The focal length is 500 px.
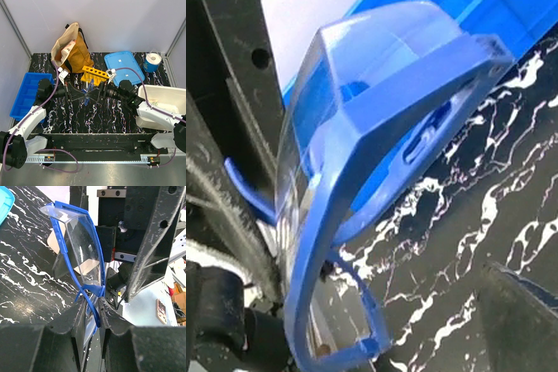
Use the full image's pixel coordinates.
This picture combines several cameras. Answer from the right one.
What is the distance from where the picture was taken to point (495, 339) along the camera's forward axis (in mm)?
131

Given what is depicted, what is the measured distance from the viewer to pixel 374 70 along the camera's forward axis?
0.101m

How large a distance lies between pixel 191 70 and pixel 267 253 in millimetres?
76

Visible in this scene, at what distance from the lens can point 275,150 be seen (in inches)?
6.75

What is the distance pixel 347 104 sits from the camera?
0.092m

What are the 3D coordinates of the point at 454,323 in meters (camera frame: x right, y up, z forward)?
(0.068, -0.114, 0.409)

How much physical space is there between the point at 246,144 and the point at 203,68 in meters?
0.032

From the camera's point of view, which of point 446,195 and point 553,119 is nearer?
point 553,119

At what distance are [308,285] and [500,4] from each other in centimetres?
39.8

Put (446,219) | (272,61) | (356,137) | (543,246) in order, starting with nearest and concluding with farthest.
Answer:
1. (356,137)
2. (272,61)
3. (543,246)
4. (446,219)

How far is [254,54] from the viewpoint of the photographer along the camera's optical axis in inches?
7.22

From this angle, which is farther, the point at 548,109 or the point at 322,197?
the point at 548,109

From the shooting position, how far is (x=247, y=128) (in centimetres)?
17.6

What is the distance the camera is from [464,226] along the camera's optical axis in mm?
450

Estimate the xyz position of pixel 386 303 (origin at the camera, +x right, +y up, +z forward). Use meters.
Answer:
(0.014, -0.112, 0.471)

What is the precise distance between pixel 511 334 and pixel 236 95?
4.76 inches

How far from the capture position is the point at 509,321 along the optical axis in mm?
119

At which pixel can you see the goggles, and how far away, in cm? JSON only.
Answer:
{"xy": [372, 93], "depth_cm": 9.2}
